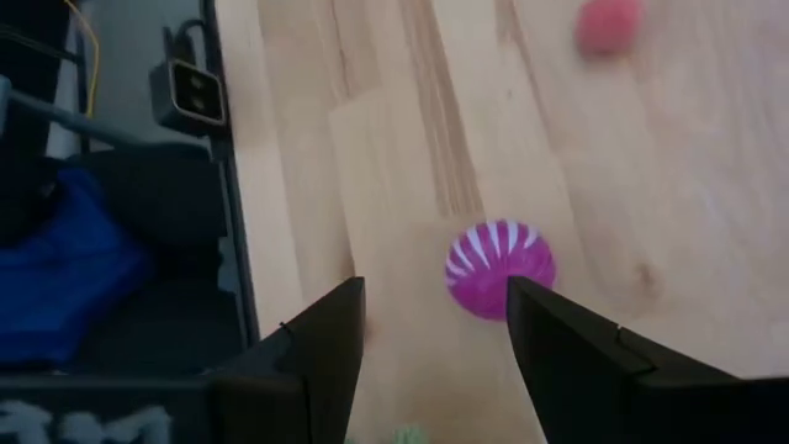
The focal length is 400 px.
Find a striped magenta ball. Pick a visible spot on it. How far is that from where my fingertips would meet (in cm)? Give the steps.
Where the fingertips would meet: at (435, 292), depth ≈ 10.9 cm
Striped magenta ball: at (499, 250), depth ≈ 18.6 cm
Forward = object depth - fingertip depth = 18.6 - 10.9 = 7.7 cm
Right of the fingertips ≈ 3.8 cm
Down from the fingertips ≈ -0.6 cm
Straight-line distance = √(forward² + right² + down²) = √(7.7² + 3.8² + (-0.6)²) = 8.6 cm
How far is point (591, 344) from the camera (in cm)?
6.6
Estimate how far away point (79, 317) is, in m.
0.640
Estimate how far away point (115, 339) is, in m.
0.677
